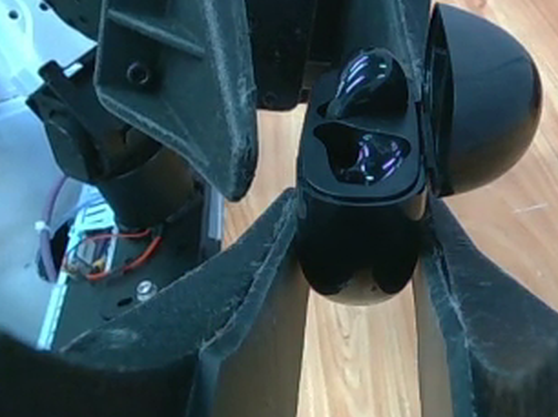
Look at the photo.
In the actual world, pixel column 44, row 42 is how far from pixel column 392, row 219? Give it in inches.

15.4 inches

How much farther away does pixel column 159, row 181 sit than pixel column 334, row 250? Give it in inches.

16.3 inches

depth from camera for pixel column 542, row 11
Give it in inches.

23.3 inches

How far does the camera sit from pixel column 44, row 42? Give it in inches.

17.6 inches

Please report the distance between the lens and pixel column 392, row 219. Give it in inches.

4.1 inches

